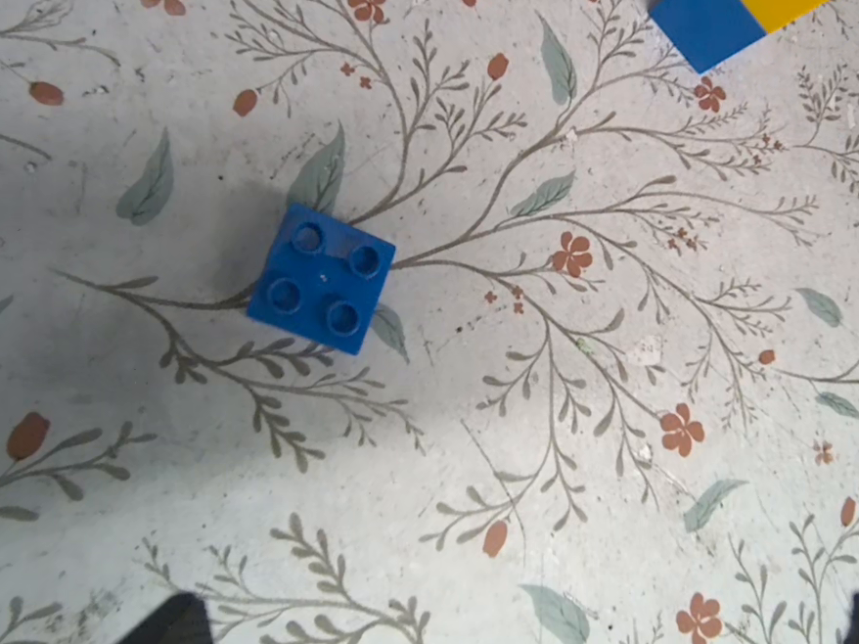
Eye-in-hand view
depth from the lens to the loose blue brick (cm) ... 18.0
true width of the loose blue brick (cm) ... 3.2
